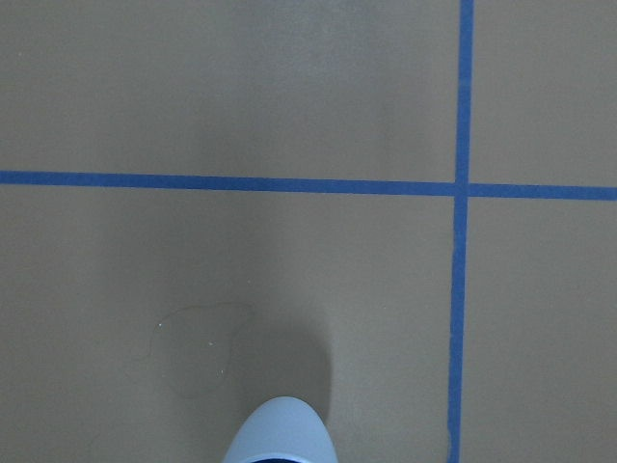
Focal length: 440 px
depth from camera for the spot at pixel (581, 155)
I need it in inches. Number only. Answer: 13.1
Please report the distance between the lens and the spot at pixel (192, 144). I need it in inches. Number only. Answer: 13.0
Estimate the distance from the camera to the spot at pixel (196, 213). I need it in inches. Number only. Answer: 13.0
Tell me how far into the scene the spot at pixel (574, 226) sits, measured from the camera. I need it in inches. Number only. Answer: 13.1
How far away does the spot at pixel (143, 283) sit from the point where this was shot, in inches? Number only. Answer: 13.1
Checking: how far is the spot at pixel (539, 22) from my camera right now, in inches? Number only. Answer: 12.9
